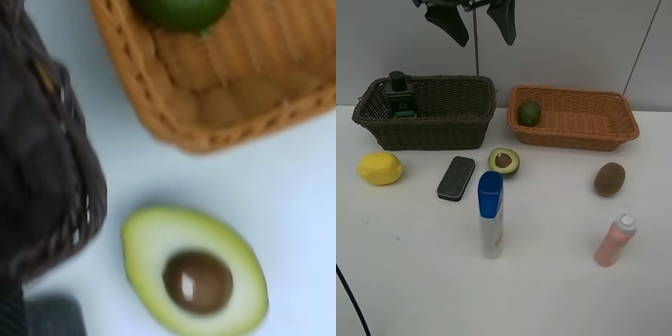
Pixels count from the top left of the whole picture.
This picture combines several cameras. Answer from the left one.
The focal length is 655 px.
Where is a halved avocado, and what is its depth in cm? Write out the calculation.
Position in the image: (195, 273)
Opposite edges: (140, 298), (248, 245)
Size in pixels = sqrt((248 - 140)^2 + (298 - 245)^2) = 120 px
Real size ≈ 6.5 cm
Distance from the camera = focal length * real size / size in pixels = 655 * 6.5 / 120 = 35.5 cm
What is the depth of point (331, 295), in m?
0.41
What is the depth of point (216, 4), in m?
0.36
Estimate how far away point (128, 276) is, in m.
0.36
